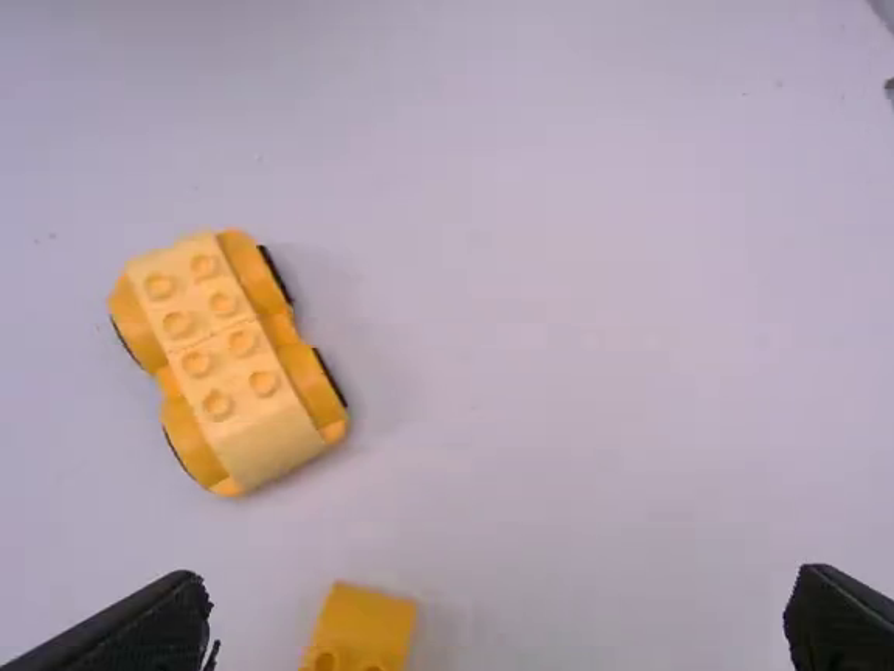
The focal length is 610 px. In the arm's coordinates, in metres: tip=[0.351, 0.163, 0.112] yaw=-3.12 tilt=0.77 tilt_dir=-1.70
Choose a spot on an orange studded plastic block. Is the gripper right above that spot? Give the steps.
Orange studded plastic block: at (357, 653)
Where the gripper would land: (447, 585)
Offset right in the image ≈ -0.030 m
Offset up in the image ≈ -0.021 m
Image right, in the arm's axes = (cos(yaw), sin(yaw)) = (cos(-3.12), sin(-3.12)) = (-1.000, -0.022)
Image up, in the arm's axes = (-sin(yaw), cos(yaw)) = (0.022, -1.000)
Move = offset right · image right + offset up · image up = -0.030 · (-1.000, -0.022) + (-0.021) · (0.022, -1.000) = (0.030, 0.022) m
Goal = tip + move = (0.351, 0.163) + (0.030, 0.022) = (0.381, 0.185) m
Distance to move = √(0.030² + 0.022²) = 0.037 m
Lined up (within 0.02 m)? 0.037 ≥ 0.02, so no
